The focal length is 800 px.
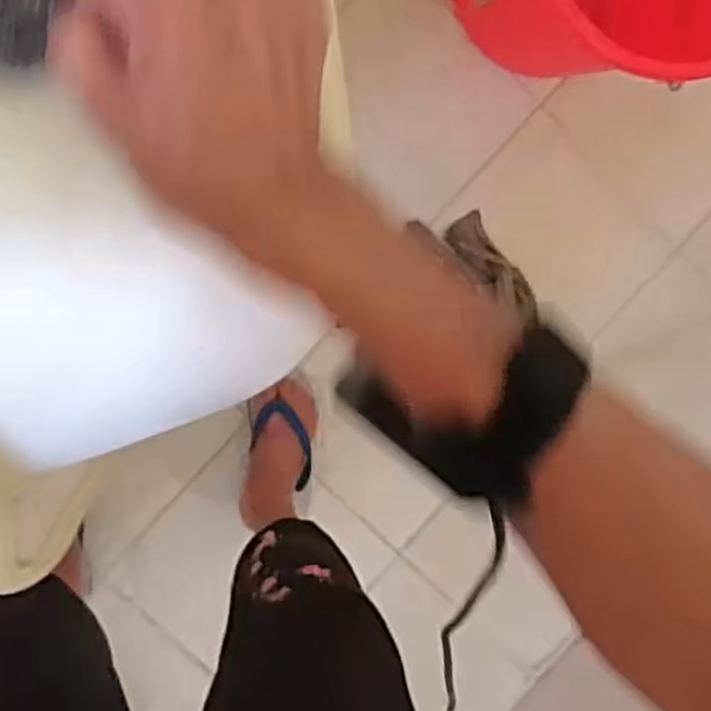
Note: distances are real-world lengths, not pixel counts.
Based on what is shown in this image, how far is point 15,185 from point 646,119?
1063 mm

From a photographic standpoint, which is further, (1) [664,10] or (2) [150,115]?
(1) [664,10]

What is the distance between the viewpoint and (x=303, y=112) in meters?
0.262

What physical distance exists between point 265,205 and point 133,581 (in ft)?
3.140

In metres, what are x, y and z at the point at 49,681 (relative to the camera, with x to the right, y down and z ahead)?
(-0.254, 0.262, 0.655)

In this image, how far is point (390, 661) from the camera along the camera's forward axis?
713 mm

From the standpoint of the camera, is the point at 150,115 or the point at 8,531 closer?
the point at 150,115

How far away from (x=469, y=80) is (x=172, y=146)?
953 millimetres

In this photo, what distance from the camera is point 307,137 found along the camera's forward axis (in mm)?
264

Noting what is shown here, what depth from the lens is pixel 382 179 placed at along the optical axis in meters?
1.115

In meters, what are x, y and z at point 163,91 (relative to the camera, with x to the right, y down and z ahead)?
(-0.061, -0.083, 0.235)

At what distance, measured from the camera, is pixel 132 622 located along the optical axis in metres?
1.065

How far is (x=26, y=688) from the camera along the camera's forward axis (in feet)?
2.131

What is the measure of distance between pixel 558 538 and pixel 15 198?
9.07 inches

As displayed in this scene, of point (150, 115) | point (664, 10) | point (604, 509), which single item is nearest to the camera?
point (150, 115)

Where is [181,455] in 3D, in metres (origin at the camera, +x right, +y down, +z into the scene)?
(-0.252, 0.135, 1.121)

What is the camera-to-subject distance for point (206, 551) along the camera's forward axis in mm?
1131

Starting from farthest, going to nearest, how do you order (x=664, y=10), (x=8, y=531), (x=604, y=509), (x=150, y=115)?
1. (x=664, y=10)
2. (x=8, y=531)
3. (x=604, y=509)
4. (x=150, y=115)

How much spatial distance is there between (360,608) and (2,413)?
1.449 feet

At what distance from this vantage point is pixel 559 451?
26.6cm

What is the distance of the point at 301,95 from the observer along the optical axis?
0.857 feet

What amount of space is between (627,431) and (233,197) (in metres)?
0.138
